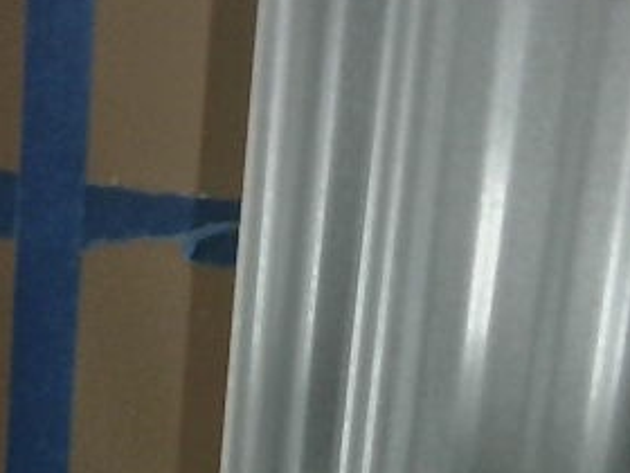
A string stretched from point (70,255) to point (57,73) would measure 26 mm.
A string stretched from point (219,438) to point (496,129) would measure 62 mm.
A string stretched from point (511,43) to point (16,194) would measure 76 mm.
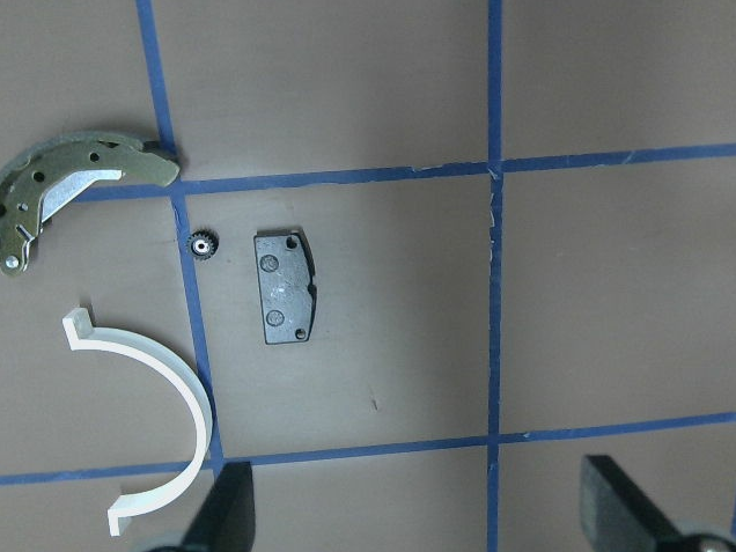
A string stretched from point (664,107) to point (517,148) would measure 115 mm.
A string stretched from point (75,251) to point (87,536) would measure 264 mm.
A string stretched from point (325,519) to point (46,250) would measure 327 mm.
